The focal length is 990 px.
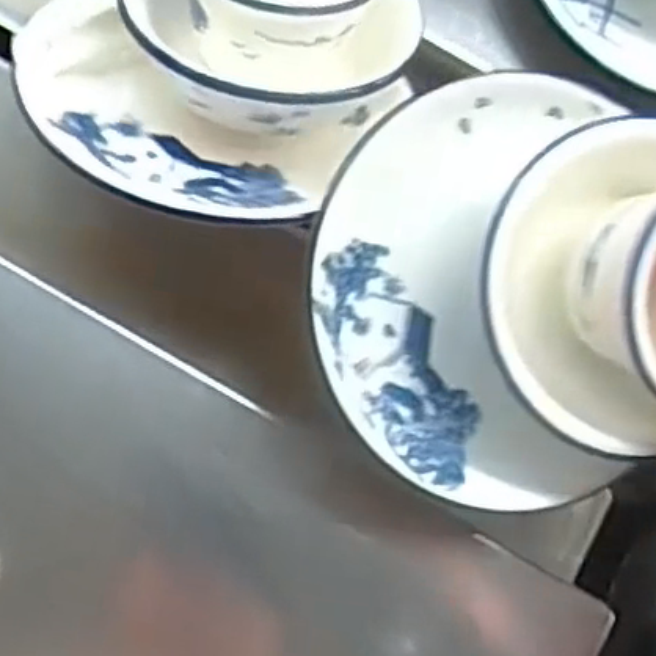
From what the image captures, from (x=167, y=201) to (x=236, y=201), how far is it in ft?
0.08

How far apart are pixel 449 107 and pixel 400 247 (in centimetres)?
5.2

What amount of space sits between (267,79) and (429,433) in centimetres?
14.5

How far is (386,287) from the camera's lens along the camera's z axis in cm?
36.1

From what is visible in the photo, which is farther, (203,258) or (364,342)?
(203,258)

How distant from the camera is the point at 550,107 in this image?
1.210ft

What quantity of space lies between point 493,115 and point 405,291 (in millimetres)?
71

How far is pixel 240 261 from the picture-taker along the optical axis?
0.40 metres

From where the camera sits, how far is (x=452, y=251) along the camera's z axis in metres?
0.37

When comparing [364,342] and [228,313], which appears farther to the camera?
[228,313]

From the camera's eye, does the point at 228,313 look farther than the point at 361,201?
Yes

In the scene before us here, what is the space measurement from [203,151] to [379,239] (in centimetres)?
7.7

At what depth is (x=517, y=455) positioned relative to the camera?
0.37 metres

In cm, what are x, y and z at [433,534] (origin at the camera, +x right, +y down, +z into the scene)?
(4.1, 8.0, 38.8)

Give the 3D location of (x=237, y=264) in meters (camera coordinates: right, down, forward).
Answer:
(-0.037, -0.026, 0.400)

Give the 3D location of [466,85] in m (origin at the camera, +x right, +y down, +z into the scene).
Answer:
(0.049, -0.086, 0.357)

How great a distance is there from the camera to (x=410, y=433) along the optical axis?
358 mm

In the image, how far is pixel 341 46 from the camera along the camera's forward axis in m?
0.38

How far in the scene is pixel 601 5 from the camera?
435 mm

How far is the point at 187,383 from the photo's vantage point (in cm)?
38.1

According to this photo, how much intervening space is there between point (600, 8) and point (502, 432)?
19.3 cm
